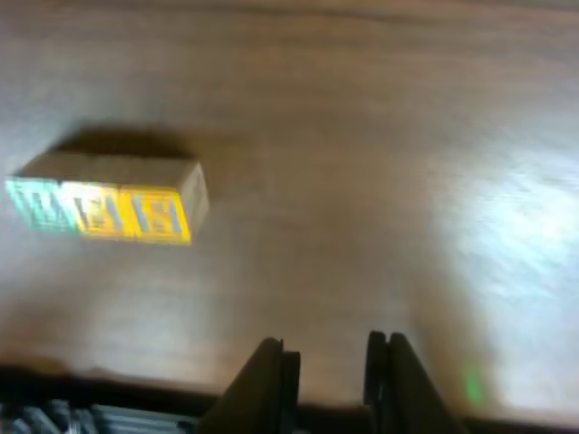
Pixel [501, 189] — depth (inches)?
7.4
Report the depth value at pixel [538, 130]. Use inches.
6.6
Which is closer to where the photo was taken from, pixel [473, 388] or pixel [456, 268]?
pixel [456, 268]
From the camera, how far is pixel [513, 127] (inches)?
6.6
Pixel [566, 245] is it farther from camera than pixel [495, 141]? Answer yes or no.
yes
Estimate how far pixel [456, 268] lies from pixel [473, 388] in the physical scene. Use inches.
5.1
